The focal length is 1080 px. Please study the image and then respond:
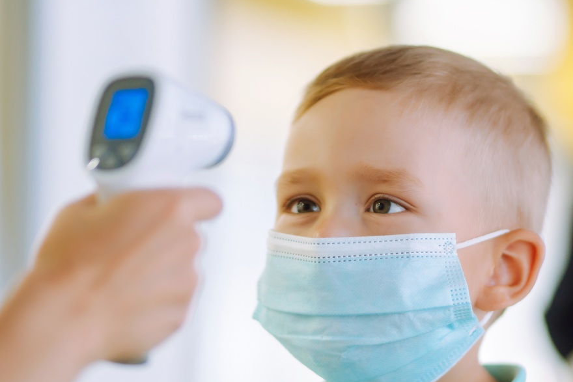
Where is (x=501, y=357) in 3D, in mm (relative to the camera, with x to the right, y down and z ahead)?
(214, 166, 1068)

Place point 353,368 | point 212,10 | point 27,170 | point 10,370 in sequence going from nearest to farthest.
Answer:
point 10,370
point 353,368
point 27,170
point 212,10

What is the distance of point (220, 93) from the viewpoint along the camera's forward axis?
3.03 m

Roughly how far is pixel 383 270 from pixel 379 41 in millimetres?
3075

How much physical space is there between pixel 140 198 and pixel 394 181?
20 cm

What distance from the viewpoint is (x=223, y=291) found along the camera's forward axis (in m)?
3.08

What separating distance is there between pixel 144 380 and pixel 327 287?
1.72 metres

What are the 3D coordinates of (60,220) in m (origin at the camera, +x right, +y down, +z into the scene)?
(-0.18, 0.02, 0.88)

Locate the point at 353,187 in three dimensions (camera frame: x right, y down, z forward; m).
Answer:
(0.05, 0.00, 0.86)

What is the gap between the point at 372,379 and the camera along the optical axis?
0.87 m

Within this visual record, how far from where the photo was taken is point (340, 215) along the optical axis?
867 mm

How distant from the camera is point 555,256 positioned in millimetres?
4327

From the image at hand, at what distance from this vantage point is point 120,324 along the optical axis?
2.64ft

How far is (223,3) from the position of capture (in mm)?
3090

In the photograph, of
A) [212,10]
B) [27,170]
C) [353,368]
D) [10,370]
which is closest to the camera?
[10,370]

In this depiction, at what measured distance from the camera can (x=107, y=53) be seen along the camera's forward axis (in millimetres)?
2444

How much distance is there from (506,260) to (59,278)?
37cm

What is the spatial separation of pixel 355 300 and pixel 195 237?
0.46 feet

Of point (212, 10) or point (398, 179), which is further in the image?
point (212, 10)

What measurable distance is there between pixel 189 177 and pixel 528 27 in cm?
419

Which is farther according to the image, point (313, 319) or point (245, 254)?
point (245, 254)

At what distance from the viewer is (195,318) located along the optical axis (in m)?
2.93
